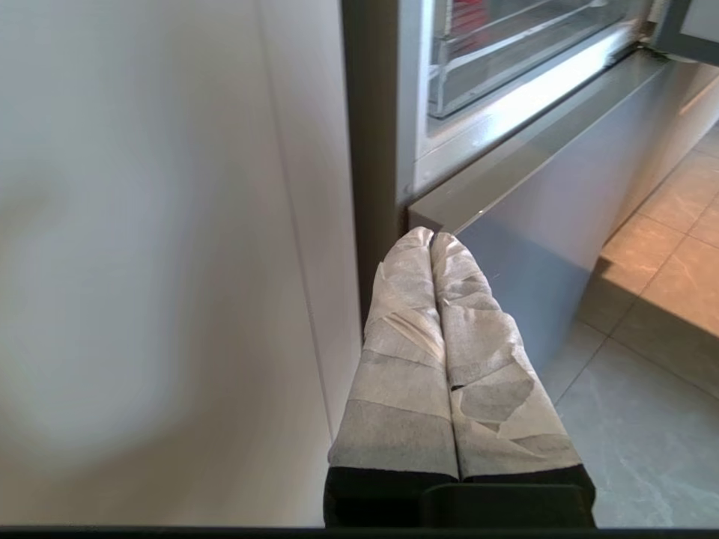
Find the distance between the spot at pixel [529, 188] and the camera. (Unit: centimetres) Roughly 52.4 centimetres
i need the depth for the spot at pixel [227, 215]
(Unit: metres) Roughly 0.362 metres
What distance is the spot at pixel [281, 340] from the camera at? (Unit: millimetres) Roughly 489 millimetres
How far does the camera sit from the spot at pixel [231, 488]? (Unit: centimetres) Roughly 56.4 centimetres
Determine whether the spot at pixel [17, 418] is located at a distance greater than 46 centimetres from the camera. No
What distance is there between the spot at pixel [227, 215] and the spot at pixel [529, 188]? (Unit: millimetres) Roughly 326 millimetres
